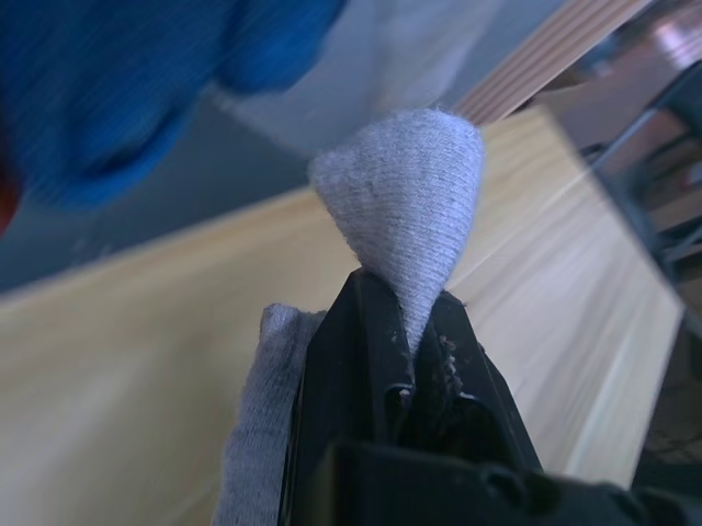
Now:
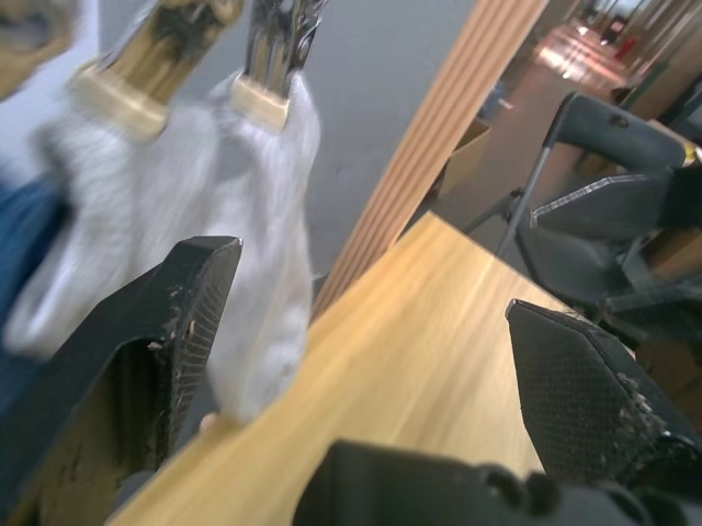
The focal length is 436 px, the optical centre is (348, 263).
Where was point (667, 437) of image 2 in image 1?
on the gripper
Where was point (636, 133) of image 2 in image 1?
out of view
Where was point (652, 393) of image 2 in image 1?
on the gripper
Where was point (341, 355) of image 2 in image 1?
hidden
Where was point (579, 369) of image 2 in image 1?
on the gripper
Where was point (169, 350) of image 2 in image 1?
on the gripper
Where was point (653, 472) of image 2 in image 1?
on the gripper
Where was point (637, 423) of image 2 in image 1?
on the gripper
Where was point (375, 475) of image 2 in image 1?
on the gripper
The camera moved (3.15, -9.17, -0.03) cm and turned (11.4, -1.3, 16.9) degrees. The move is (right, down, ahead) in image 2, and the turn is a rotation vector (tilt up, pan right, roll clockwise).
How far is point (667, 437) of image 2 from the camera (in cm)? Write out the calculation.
In image 1: it moves with the camera, so can't triangulate
Depth ≈ 6.1 cm
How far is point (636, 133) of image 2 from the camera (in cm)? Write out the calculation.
In image 1: out of view, so can't triangulate
Depth ≈ 95.9 cm
